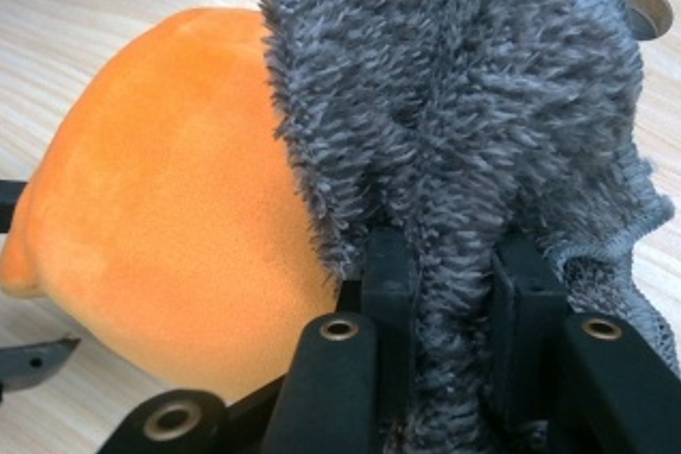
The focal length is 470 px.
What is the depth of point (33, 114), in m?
0.23
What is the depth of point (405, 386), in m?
0.08
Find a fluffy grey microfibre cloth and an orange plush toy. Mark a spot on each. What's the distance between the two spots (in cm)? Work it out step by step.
Fluffy grey microfibre cloth: pixel (457, 71), depth ≈ 8.5 cm
Orange plush toy: pixel (161, 232), depth ≈ 12.5 cm
Difference in the image plane ≈ 8.1 cm
Depth difference = 12.5 - 8.5 = 4.0 cm
Total distance = √(difference in the image plane² + depth difference²) = √(8.1² + 4.0²) = 9.0 cm
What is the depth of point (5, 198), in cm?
15.6
